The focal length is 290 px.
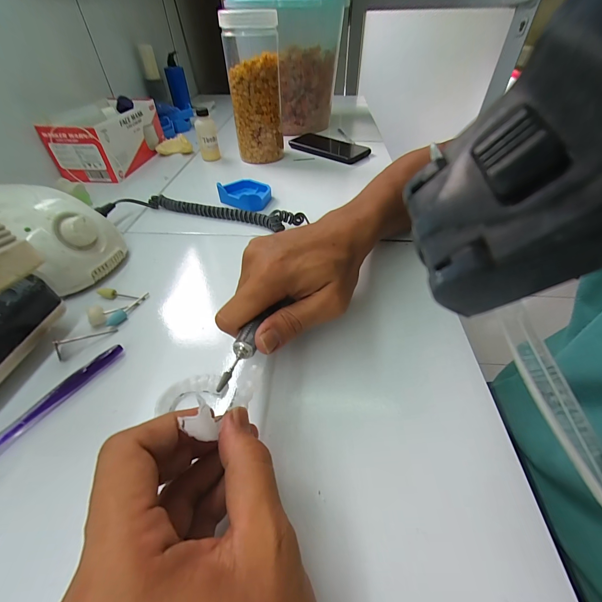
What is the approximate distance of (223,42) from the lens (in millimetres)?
474

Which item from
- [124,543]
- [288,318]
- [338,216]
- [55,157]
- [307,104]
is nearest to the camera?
[124,543]

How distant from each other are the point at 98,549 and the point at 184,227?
0.371 metres

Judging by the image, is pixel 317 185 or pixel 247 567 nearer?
pixel 247 567

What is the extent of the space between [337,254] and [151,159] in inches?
21.33

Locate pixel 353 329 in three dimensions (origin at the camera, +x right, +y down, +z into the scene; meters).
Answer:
(0.049, 0.026, 0.274)

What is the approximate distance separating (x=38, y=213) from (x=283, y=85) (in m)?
0.544

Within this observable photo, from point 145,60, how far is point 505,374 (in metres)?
0.983

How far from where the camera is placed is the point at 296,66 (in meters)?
0.603

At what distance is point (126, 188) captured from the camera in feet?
1.677

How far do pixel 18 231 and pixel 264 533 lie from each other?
33.4 cm

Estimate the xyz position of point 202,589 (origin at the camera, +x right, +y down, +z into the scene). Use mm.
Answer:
(-33, 95, 97)

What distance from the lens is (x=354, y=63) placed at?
6.299 feet

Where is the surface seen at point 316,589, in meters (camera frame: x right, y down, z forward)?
(0.008, 0.149, 0.151)

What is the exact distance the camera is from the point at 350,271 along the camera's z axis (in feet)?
0.781

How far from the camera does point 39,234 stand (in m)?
0.277

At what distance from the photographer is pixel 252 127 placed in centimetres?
52.0

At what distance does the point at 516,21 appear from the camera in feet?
4.487

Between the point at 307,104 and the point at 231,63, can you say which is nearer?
the point at 231,63

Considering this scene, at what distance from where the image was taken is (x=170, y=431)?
5.47 inches

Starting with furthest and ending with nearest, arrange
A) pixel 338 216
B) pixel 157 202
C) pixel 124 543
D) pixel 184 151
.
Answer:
1. pixel 184 151
2. pixel 157 202
3. pixel 338 216
4. pixel 124 543

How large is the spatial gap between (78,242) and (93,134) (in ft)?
0.907

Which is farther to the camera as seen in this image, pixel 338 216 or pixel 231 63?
pixel 231 63
